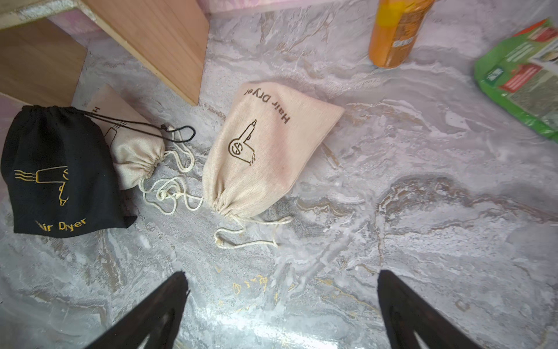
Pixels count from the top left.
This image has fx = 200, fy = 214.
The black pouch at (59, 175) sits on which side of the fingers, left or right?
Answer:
Left
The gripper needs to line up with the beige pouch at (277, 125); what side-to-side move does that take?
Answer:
4 millimeters left
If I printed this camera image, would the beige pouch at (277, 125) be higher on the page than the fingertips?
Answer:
Yes
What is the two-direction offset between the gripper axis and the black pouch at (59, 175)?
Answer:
365 millimeters left; 61 millimeters down
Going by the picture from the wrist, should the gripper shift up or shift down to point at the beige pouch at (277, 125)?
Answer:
Up
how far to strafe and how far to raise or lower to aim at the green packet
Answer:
323 millimeters right; 66 millimeters up
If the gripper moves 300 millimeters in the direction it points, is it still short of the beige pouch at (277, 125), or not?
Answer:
No
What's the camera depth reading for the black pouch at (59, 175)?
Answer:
322 millimeters
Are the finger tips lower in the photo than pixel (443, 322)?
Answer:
No
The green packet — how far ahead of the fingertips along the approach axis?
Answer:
239 millimeters
